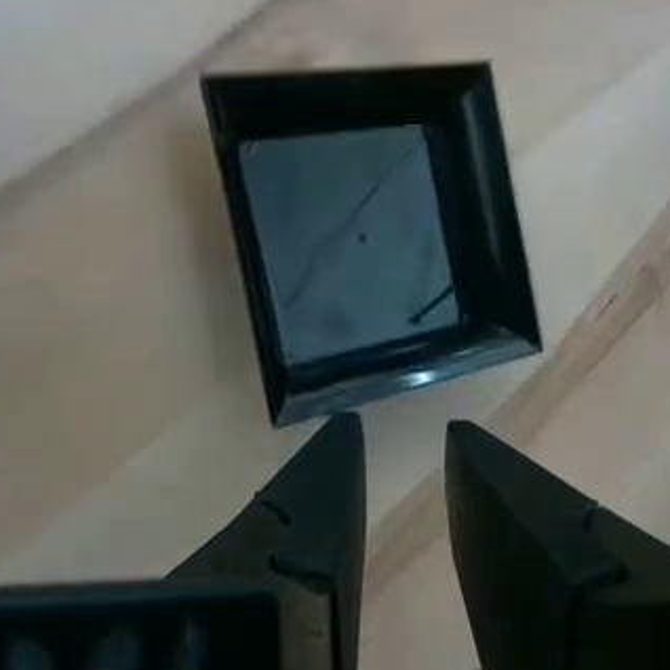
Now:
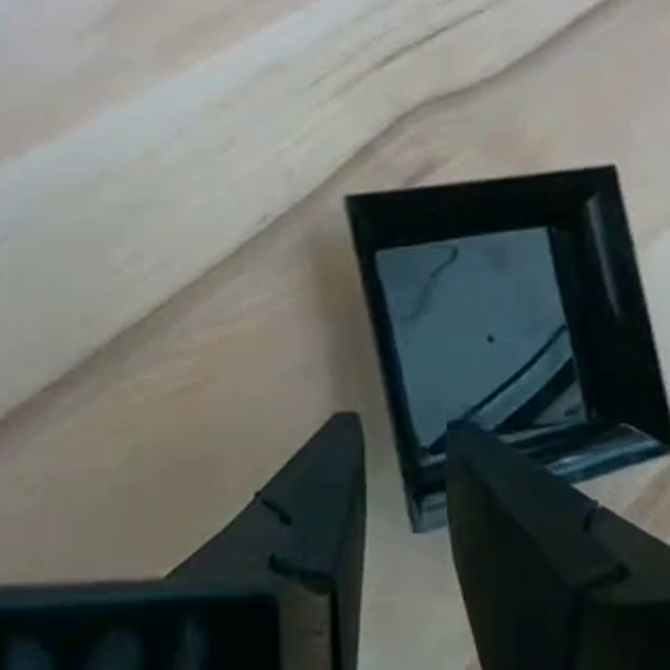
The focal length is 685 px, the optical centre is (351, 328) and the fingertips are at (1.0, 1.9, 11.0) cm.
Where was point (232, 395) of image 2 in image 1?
[80, 286]
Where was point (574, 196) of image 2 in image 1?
[449, 92]
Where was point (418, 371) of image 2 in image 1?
[282, 267]
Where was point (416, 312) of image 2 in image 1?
[281, 208]
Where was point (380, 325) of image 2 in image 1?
[240, 220]
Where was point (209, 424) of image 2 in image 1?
[55, 316]
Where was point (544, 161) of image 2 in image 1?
[419, 55]
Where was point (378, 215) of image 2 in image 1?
[239, 103]
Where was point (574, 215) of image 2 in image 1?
[449, 113]
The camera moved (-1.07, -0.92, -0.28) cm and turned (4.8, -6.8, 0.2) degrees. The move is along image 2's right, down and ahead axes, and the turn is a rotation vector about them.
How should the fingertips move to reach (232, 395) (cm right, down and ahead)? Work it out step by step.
In image 1: (80, 286)
Lens distortion: small
With the camera's turn undone = (80, 286) rotated by (-4.8, 6.8, -0.2) degrees = (171, 345)
Disparity in x = 171 − 232 = -61 px
Pixels from centre = 171 − 351 = -180 px
Depth = (focal length × move right − pixels from centre × move ahead) / disparity = (685 × (-1.07) − (-180) × (-0.28)) / (-61) = (-732.95 − 50.4) / (-61) = -783.35 / (-61) = 12.8 cm
Right of the camera = (x − centre x) × depth / focal length = (232 − 351) × 12.8 / 685 = -2.2 cm
Down from the camera = (y − centre y) × depth / focal length = (395 − 328) × 12.8 / 685 = 1.3 cm
Offset = (right, down, depth) − fingertips = (-2.2, 1.3, 12.8) − (1.0, 1.9, 11.0) = (-3.2, -0.6, 1.8) cm
Is that point where the fingertips would close? no
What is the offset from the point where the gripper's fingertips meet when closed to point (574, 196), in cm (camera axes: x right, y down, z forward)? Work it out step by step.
In image 1: (449, 92)
Lens distortion: small
With the camera's turn undone = (449, 92) rotated by (-4.8, 6.8, -0.2) degrees = (530, 149)
Disparity in y = 149 − 196 = -47 px
Pixels from centre = 149 − 328 = -179 px
Depth = (focal length × move down − pixels from centre × move ahead) / disparity = (685 × (-0.92) − (-179) × (-0.28)) / (-47) = (-630.2 − 50.12) / (-47) = -680.32 / (-47) = 14.5 cm
Right of the camera = (x − centre x) × depth / focal length = (574 − 351) × 14.5 / 685 = 4.7 cm
Down from the camera = (y − centre y) × depth / focal length = (196 − 328) × 14.5 / 685 = -2.8 cm
Offset = (right, down, depth) − fingertips = (4.7, -2.8, 14.5) − (1.0, 1.9, 11.0) = (3.7, -4.7, 3.5) cm
Is that point where the fingertips would close? no
